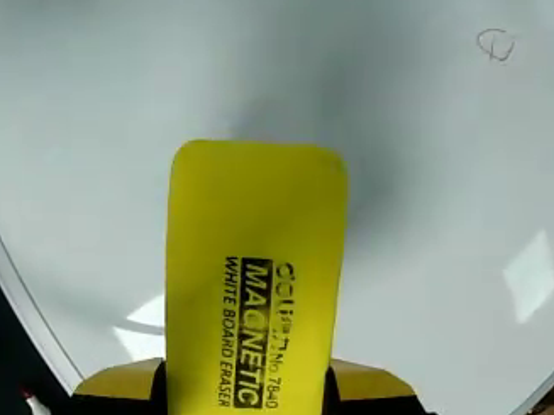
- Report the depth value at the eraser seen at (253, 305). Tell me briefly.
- Its depth is about 8.7 centimetres.
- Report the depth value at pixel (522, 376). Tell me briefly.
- Its depth is about 20.7 centimetres.
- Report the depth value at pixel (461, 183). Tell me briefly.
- Its depth is about 19.3 centimetres.
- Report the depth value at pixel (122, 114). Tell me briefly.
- Its depth is about 17.0 centimetres.
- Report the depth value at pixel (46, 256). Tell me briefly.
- Its depth is about 16.7 centimetres.
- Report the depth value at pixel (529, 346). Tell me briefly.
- Its depth is about 20.5 centimetres.
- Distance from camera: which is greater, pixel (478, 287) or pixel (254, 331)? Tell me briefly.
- Pixel (478, 287).
